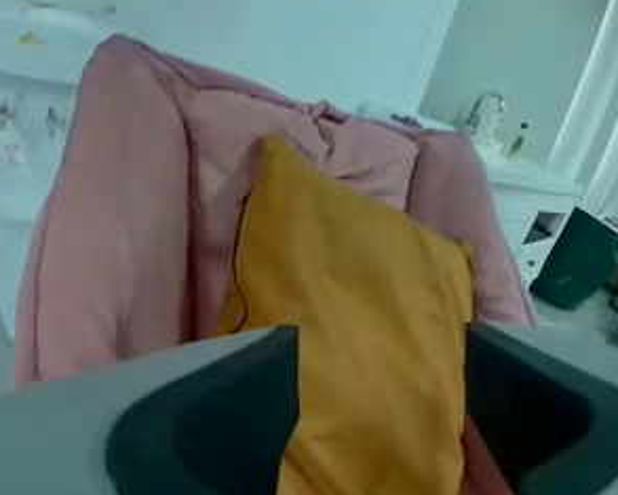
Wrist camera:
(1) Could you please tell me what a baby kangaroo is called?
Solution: A baby kangaroo is called a joey.
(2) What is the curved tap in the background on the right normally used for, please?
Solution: Running water for washing
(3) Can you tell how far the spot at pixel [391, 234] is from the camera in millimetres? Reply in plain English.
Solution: Its depth is about 361 millimeters.
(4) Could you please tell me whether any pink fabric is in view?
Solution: Yes, there is.
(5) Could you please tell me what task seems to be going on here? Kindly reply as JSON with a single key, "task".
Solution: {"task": "gripping or placing a yellow cushion"}
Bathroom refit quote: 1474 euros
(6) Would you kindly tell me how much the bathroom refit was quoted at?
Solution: 1474 euros
